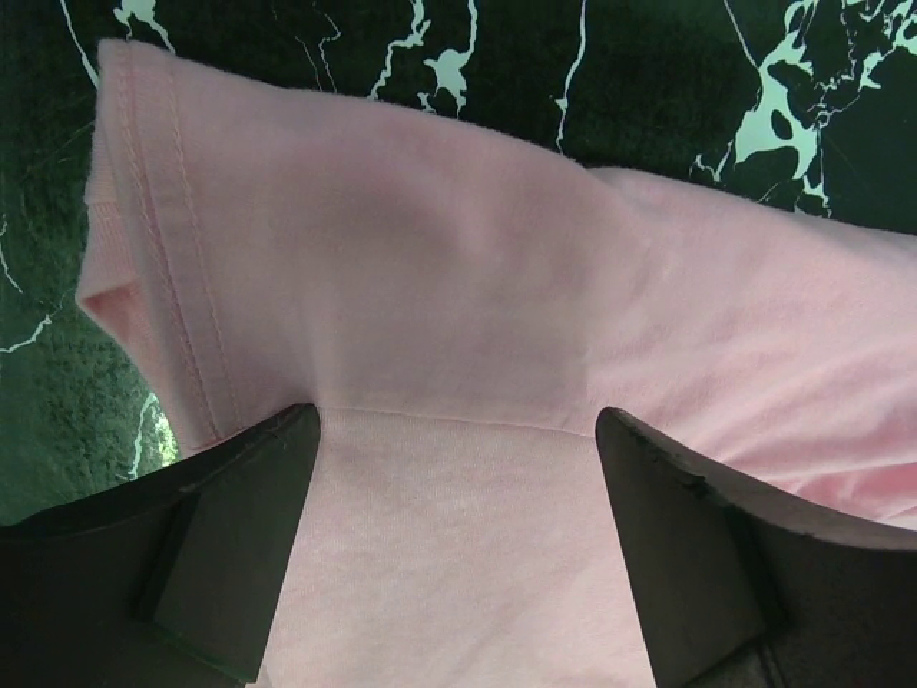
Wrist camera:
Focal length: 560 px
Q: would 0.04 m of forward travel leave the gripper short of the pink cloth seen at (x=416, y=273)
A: no
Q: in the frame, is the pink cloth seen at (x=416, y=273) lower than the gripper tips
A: no
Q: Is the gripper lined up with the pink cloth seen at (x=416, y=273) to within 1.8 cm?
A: no
